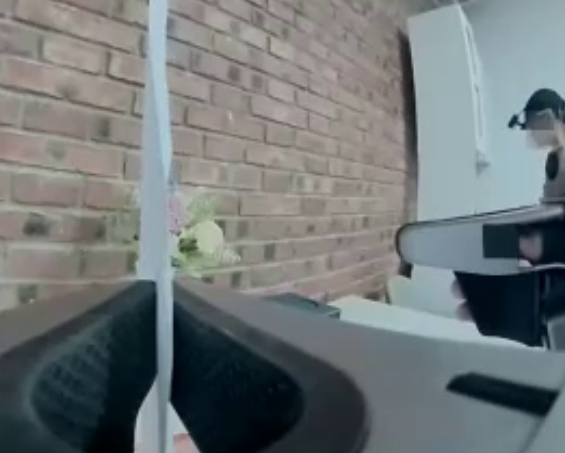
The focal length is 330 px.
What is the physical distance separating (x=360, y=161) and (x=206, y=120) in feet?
2.415

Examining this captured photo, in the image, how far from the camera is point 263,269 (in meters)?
0.877

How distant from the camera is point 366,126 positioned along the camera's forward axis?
1285 millimetres

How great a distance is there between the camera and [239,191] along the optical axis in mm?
769

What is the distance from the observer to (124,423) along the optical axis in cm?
9.1

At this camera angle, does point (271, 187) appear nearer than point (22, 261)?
No

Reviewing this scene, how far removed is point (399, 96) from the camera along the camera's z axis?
5.152ft

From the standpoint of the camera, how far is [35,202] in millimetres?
415

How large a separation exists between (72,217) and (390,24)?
169.5cm

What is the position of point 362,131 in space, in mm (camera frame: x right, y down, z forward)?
(311, -339, 1257)

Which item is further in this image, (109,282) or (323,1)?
(323,1)

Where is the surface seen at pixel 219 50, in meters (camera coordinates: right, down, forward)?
(-0.122, -0.391, 0.665)

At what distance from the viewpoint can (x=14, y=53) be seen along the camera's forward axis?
0.332 m

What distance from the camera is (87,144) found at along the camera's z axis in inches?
18.35

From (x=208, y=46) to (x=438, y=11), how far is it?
1.429 metres

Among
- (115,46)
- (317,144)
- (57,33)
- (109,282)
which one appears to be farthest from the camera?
(317,144)

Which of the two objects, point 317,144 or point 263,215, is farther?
point 317,144

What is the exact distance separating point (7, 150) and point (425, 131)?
5.431ft

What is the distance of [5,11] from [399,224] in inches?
65.68

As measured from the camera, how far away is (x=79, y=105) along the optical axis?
0.439 metres

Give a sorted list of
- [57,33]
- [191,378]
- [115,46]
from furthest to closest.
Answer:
[115,46] → [57,33] → [191,378]

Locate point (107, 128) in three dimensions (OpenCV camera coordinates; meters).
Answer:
(-0.294, -0.158, 0.488)

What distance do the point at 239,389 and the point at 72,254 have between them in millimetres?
520
